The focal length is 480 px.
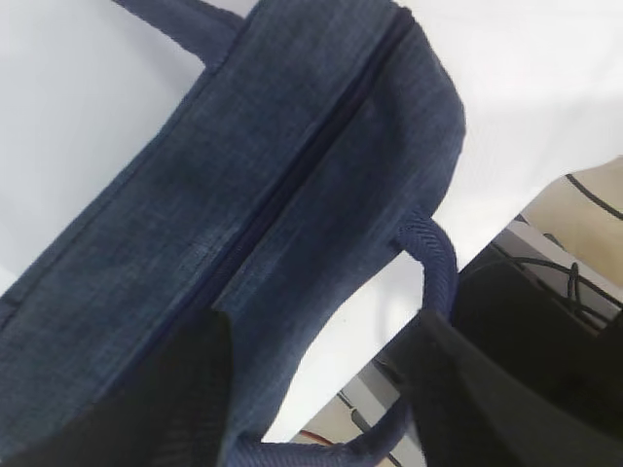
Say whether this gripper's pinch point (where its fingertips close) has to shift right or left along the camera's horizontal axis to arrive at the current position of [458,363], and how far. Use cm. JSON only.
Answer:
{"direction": "right", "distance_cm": 2.5}

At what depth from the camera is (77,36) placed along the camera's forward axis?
32.2 cm

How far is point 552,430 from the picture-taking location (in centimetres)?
7.0

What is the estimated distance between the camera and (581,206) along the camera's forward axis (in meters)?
1.140

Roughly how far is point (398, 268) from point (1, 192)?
11.19 inches

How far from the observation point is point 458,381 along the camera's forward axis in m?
0.086

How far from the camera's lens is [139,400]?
7.8 cm

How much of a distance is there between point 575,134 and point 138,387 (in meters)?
0.372

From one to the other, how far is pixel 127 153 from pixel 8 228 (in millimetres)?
96

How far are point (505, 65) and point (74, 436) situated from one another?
1.187 ft

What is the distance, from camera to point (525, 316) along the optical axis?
62.3 cm

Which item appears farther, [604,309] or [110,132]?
[604,309]

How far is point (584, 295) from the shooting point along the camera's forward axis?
0.644 m

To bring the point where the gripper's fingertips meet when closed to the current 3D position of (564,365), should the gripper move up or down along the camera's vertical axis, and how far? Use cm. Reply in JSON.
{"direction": "down", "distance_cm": 13.1}

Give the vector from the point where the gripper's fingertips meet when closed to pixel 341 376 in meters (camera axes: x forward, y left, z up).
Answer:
(0.246, -0.020, -0.089)

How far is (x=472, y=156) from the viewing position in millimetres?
357

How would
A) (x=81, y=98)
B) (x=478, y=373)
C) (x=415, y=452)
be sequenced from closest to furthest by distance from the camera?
(x=478, y=373) < (x=81, y=98) < (x=415, y=452)

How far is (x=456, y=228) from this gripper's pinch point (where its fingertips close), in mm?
265

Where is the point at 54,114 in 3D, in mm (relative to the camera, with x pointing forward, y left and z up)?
(327, 174, 70)

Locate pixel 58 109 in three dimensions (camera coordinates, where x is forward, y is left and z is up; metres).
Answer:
(0.327, 0.171, 0.074)

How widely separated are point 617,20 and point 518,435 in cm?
39.0

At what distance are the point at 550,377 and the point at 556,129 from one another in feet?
1.002

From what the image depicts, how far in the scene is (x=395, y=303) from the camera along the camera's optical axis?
0.365 metres

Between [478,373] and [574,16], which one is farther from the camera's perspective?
[574,16]

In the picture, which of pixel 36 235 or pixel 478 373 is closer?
pixel 478 373

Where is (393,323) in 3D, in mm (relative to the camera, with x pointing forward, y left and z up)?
(366, -63, -80)

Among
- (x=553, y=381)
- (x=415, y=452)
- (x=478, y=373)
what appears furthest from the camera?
(x=415, y=452)
